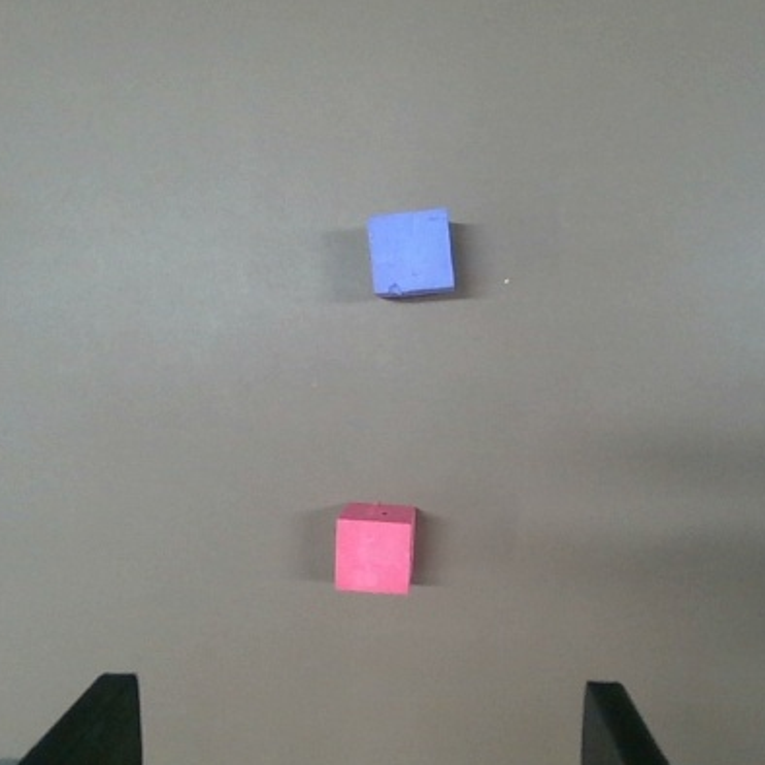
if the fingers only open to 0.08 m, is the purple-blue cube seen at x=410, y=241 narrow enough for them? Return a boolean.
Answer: true
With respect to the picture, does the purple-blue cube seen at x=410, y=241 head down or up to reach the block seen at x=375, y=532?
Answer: down
